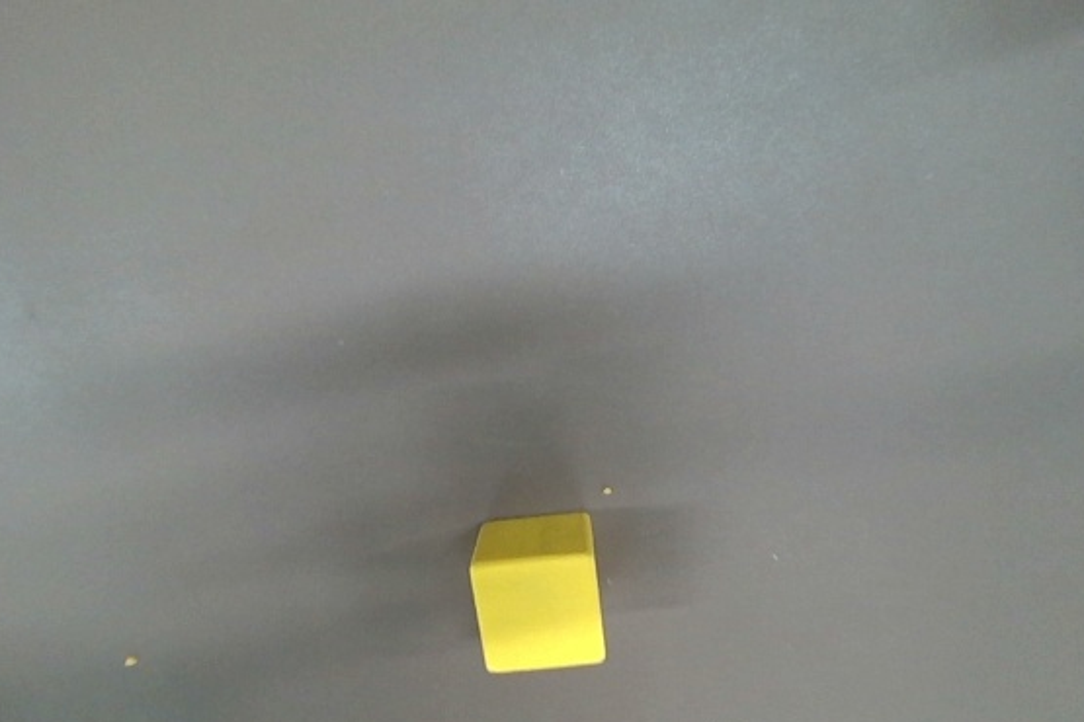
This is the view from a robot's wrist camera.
the yellow block width across = 5 centimetres
the yellow block distance to camera = 30 centimetres
